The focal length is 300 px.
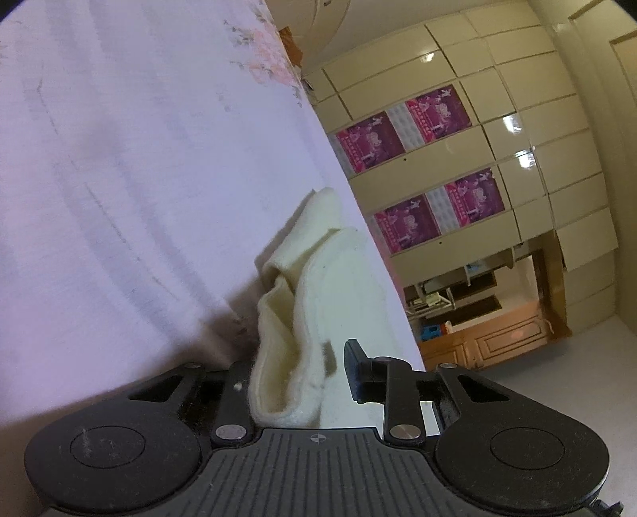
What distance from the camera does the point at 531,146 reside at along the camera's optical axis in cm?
187.4

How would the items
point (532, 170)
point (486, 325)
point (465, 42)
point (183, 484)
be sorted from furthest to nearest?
1. point (486, 325)
2. point (532, 170)
3. point (465, 42)
4. point (183, 484)

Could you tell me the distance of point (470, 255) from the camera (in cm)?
242.5

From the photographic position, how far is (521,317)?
9.749 ft

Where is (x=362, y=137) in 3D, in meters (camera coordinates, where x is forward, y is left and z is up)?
(2.210, -0.352, 1.112)

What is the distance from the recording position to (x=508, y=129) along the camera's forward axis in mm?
1881

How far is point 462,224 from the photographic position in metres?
2.326

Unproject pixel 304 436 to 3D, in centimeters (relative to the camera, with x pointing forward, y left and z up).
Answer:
(6.3, 0.3, -3.8)

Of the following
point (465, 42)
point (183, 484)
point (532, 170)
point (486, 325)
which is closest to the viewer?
point (183, 484)

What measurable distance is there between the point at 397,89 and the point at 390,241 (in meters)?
1.310

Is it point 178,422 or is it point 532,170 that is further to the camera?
point 532,170

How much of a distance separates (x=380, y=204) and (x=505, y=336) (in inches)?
83.61

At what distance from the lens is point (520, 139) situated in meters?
1.882

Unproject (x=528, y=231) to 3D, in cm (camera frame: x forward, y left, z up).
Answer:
(218.2, -189.9, 39.0)

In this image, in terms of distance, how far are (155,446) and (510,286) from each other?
4989 mm

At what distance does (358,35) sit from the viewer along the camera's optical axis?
169.9 cm

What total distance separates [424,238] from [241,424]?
101.79 inches

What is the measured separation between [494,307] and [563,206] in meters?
2.502

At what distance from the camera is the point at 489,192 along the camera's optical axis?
2.150 meters

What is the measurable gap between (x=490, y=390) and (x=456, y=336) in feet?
12.632

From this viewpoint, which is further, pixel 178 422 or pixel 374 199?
pixel 374 199

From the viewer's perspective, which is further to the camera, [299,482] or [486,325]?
[486,325]

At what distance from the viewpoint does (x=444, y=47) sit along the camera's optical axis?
172.7 centimetres
